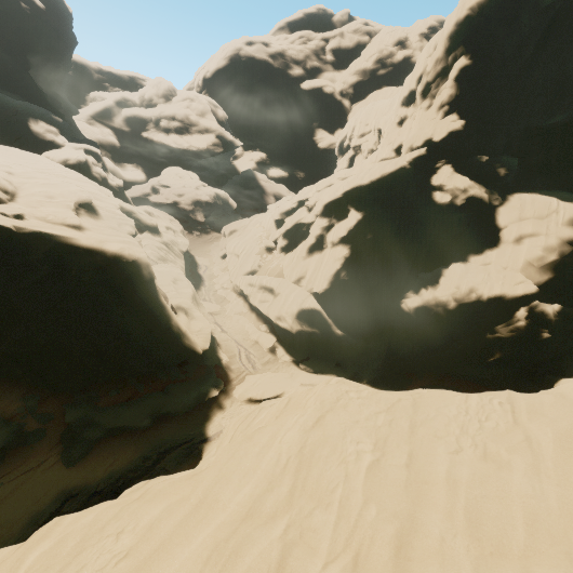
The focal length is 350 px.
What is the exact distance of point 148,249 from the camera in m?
35.8

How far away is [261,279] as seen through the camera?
3700 centimetres

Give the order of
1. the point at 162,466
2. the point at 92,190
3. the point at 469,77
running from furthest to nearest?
the point at 469,77, the point at 92,190, the point at 162,466

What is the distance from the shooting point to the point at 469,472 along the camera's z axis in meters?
8.74

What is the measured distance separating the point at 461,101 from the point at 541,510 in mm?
36893

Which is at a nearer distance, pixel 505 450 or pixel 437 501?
pixel 437 501

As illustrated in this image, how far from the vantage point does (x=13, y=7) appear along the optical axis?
49371 millimetres

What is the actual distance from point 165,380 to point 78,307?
7.82 metres

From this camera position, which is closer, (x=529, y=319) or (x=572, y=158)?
(x=529, y=319)

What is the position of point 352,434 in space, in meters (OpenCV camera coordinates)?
(2.02, 4.43, 10.80)

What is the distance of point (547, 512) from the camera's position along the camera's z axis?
747 centimetres

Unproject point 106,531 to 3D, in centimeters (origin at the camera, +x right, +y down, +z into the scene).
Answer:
(-450, 609, 910)

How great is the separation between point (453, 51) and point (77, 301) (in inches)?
1560

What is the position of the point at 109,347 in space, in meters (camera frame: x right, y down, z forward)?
(-10.62, 3.60, 21.13)

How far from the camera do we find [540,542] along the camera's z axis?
279 inches

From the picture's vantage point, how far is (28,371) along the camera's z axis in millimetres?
20446

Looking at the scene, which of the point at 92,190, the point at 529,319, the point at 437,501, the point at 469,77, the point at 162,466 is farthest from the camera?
the point at 469,77

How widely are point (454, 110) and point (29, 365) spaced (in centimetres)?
4086

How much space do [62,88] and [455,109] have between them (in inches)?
2526

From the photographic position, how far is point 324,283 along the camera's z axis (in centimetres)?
3282

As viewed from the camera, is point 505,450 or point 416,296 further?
point 416,296

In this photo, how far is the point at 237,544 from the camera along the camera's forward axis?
7.92 metres

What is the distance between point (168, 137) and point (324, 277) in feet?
207
